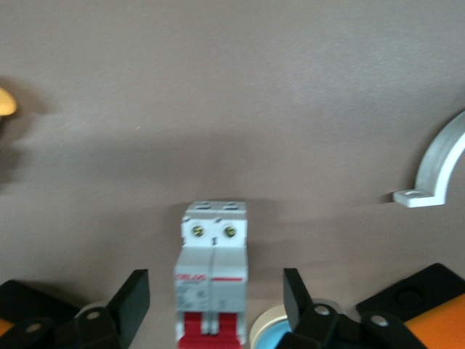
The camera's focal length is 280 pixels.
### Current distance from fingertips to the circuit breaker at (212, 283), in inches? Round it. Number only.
1

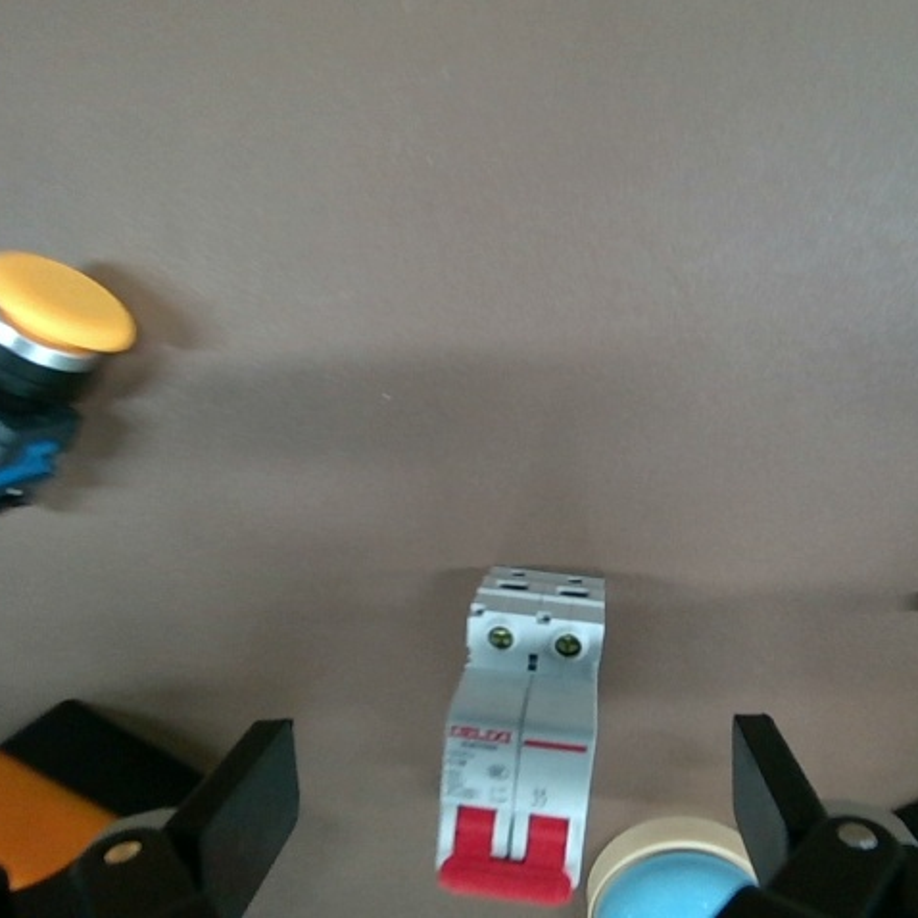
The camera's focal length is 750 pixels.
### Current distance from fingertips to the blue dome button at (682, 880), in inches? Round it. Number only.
4

